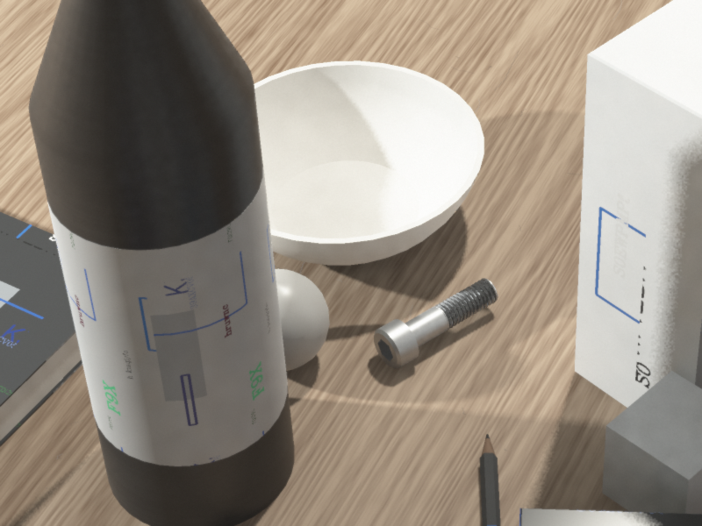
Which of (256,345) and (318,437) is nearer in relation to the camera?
(256,345)

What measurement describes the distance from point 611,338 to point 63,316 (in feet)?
0.755

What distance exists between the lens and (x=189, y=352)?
659mm

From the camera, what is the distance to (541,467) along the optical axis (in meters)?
0.741

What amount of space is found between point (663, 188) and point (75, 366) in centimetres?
27.1

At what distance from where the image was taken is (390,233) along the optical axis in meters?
0.787

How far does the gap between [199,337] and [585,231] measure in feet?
0.535

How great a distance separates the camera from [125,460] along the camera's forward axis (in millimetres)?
708

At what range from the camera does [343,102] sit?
2.891ft

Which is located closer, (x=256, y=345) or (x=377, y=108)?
(x=256, y=345)

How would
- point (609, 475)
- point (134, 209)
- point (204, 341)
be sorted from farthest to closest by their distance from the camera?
1. point (609, 475)
2. point (204, 341)
3. point (134, 209)

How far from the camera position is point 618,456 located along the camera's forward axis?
0.708 meters

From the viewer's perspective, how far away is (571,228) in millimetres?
843

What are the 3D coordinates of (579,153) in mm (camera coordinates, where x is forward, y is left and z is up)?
(881, -108, 52)

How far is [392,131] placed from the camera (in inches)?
34.52

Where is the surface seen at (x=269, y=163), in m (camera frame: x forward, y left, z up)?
(0.870, 0.038, 0.046)

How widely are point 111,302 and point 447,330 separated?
0.630 feet
